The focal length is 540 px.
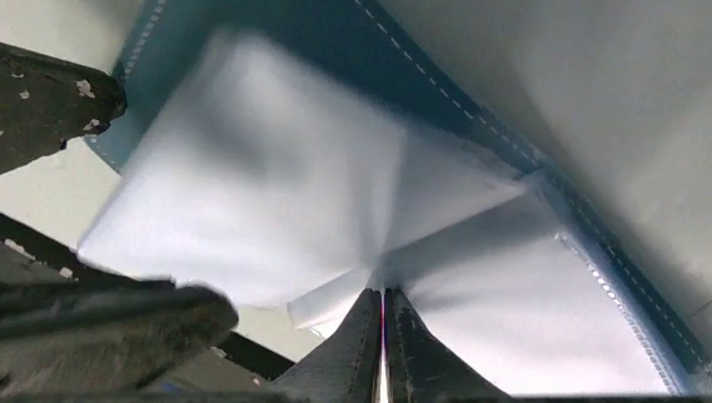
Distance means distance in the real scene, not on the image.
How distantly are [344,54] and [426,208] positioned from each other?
0.116 ft

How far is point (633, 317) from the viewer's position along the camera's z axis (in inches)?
4.36

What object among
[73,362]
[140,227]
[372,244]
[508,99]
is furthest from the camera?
[140,227]

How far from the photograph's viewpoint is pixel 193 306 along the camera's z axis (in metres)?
0.088

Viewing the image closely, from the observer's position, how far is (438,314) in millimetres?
133

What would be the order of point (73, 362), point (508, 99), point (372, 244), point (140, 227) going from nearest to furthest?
point (73, 362), point (508, 99), point (372, 244), point (140, 227)

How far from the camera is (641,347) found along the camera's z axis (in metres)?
0.114

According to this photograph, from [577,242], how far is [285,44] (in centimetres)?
7.1

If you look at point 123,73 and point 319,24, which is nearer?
point 319,24

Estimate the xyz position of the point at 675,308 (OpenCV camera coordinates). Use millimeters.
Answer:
(71, 24, 115)

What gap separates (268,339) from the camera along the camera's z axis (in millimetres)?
204

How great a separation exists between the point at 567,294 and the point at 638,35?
54mm

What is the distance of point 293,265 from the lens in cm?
14.1

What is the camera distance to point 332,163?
11.6cm

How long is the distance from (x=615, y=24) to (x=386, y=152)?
1.83 inches

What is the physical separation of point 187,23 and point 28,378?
80 mm

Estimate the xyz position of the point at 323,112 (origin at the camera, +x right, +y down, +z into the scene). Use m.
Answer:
(-0.006, -0.018, 0.110)

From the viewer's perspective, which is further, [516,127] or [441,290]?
[441,290]

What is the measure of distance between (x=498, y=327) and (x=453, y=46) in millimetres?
67

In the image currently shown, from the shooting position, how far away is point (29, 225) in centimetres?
23.0

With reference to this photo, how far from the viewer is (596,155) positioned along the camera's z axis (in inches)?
3.98

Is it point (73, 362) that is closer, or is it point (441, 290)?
point (73, 362)

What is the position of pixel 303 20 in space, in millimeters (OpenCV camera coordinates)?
(-10, -35, 108)
